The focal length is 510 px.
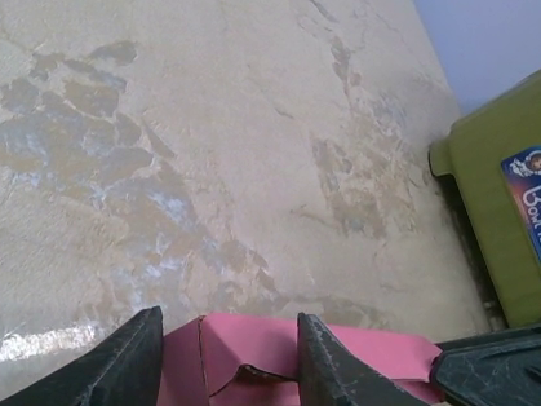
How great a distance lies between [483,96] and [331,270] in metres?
0.500

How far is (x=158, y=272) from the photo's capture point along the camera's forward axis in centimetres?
23.0

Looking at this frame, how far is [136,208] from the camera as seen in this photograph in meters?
0.237

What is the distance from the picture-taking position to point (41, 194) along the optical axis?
0.205 meters

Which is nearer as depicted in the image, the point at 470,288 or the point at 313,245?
the point at 313,245

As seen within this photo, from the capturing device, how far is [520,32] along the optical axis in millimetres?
702

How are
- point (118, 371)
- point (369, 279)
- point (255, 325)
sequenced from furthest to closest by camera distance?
point (369, 279) > point (255, 325) > point (118, 371)

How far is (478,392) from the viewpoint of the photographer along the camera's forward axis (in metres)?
0.185

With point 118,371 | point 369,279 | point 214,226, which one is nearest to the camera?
point 118,371

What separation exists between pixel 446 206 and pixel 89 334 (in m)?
0.415

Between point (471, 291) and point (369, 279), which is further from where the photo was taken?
point (471, 291)

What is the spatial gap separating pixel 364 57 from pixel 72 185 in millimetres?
380

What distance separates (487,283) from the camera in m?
0.517

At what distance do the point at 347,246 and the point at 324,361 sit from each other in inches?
10.05

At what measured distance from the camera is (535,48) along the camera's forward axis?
0.690 metres

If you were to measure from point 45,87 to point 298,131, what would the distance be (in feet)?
0.617

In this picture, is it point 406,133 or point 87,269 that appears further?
point 406,133

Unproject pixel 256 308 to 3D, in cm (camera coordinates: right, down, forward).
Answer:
(-0.8, 5.6, 26.6)

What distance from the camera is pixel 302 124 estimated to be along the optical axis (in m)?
0.379

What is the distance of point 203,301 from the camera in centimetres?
24.2

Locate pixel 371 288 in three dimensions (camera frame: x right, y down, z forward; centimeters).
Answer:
(7.1, 6.1, 35.5)

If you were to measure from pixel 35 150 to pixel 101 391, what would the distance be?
0.154 metres

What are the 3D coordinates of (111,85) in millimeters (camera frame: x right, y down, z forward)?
(-81, -59, 258)
